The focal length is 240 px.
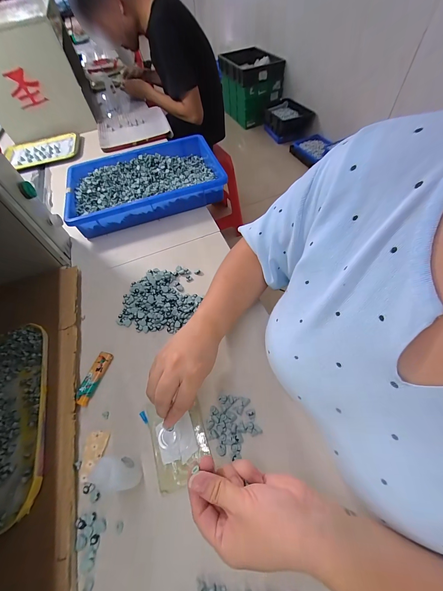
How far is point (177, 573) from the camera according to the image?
0.25 m

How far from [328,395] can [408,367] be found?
0.282 feet

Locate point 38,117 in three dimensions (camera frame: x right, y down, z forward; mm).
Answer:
(-641, -623, 834)

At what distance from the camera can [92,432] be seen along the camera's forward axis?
328 millimetres

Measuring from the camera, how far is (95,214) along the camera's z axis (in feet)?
1.67

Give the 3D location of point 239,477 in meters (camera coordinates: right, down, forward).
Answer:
(0.017, 0.178, 0.233)

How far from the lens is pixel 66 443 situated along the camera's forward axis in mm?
315

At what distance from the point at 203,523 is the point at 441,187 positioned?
0.33 meters

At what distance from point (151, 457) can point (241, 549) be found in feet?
0.51

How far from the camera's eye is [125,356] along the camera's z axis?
1.270 ft

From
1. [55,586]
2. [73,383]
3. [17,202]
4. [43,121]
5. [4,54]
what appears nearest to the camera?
[55,586]

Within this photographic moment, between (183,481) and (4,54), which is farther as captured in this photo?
(4,54)

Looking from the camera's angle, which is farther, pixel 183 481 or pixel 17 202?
pixel 17 202

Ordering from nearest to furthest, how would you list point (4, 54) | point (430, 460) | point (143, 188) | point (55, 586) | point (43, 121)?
point (430, 460) → point (55, 586) → point (143, 188) → point (4, 54) → point (43, 121)

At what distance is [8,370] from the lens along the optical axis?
374mm

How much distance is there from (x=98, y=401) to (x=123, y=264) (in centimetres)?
26.8

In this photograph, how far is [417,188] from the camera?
0.584 ft

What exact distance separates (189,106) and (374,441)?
1152 mm

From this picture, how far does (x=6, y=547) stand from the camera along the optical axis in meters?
0.26

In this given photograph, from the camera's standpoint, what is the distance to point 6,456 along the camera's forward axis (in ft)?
1.01

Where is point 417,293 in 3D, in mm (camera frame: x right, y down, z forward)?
(146, -1, 177)

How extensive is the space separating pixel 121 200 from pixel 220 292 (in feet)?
1.51
